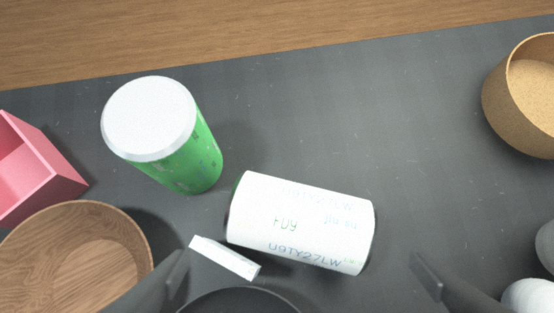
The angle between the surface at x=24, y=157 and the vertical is 90 deg.
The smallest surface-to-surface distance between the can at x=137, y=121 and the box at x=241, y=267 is 4.9 cm.
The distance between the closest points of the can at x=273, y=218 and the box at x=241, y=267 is 0.6 cm.
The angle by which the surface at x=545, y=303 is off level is 37 deg.
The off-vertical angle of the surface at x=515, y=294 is 11 deg.
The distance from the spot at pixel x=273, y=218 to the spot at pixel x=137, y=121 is 12.3 cm.
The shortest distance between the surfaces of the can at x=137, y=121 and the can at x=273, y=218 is 2.8 cm.
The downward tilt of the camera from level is 72 deg.
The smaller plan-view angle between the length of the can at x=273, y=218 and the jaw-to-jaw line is 14 deg.
